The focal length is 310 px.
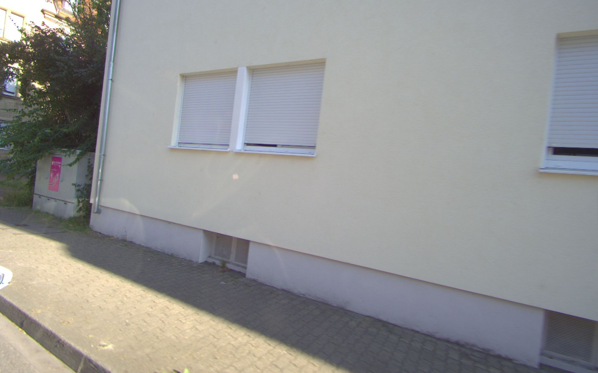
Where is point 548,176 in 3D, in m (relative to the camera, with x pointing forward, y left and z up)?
(2.93, -2.37, 0.17)

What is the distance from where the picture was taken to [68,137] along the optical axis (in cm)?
926

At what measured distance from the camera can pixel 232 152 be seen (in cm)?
481

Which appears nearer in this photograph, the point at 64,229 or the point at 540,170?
the point at 540,170

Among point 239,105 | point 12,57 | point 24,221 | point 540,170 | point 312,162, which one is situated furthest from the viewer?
point 12,57

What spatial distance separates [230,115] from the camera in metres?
5.00

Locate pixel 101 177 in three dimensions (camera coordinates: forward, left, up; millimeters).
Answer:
(6329, 4100, 348)

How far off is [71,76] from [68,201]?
292 centimetres

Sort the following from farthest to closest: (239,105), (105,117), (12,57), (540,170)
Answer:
(12,57) > (105,117) > (239,105) > (540,170)

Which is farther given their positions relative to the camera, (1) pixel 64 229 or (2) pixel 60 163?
(2) pixel 60 163

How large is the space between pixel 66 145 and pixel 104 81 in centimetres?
263

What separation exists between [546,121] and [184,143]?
5146 mm

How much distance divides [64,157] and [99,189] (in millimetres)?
2030

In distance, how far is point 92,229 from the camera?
6.56 m

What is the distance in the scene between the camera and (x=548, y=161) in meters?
3.04

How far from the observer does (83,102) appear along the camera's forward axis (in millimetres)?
8555

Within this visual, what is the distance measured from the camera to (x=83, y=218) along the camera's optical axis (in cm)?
676

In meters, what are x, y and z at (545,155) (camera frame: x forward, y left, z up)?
(2.98, -2.38, 0.37)

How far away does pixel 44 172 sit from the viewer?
799 centimetres

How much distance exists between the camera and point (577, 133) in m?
2.96

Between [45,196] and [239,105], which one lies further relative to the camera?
[45,196]

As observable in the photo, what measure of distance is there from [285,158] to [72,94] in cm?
730

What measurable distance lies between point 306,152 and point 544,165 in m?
2.68
